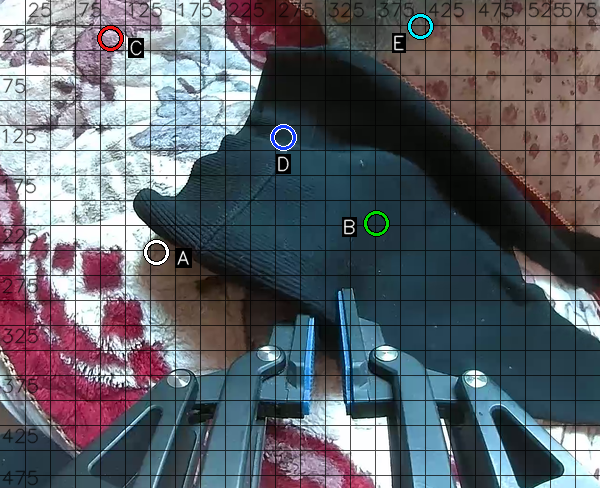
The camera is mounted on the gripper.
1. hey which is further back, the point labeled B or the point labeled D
the point labeled D
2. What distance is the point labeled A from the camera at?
6.0 inches
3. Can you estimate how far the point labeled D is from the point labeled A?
5.0 inches
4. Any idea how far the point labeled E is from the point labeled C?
14.7 inches
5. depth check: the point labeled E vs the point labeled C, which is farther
the point labeled E
